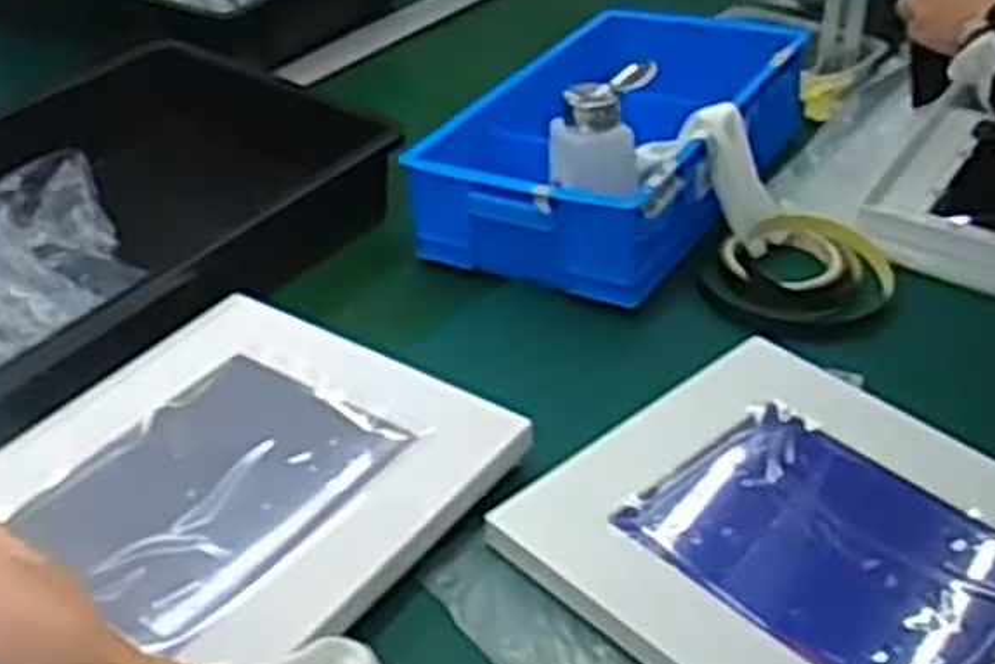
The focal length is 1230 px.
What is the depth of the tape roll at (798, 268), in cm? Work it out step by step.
Opposite edges: (712, 258), (895, 293)
Real span ~ 13.6 cm
Apparent span = sqrt((895 - 712)**2 + (293 - 258)**2) = 186 px
Distance from the camera = focal length * real span / apparent span = 1230 * 13.6 / 186 = 89.9 cm
